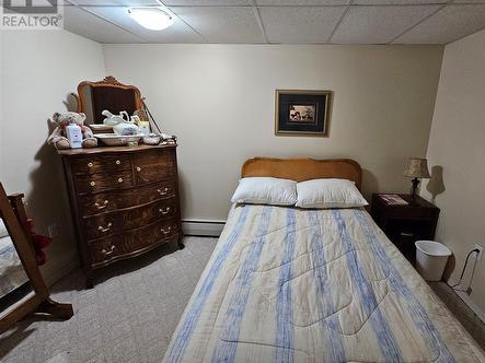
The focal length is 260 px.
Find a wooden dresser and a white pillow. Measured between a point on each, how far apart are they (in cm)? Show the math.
Wooden dresser: pixel (122, 201), depth ≈ 215.3 cm
White pillow: pixel (328, 194), depth ≈ 231.1 cm
Gap across the image ≈ 175.5 cm
Depth gap = 231.1 - 215.3 = 15.8 cm
Total distance = √(gap across the image² + depth gap²) = √(175.5² + 15.8²) = 176.2 cm
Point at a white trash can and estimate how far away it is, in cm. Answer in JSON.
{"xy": [431, 259], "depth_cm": 217.4}
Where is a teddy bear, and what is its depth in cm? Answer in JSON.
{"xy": [61, 135], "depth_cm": 202.5}
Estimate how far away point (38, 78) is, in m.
1.979
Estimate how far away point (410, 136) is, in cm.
258.1
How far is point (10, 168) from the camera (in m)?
1.856
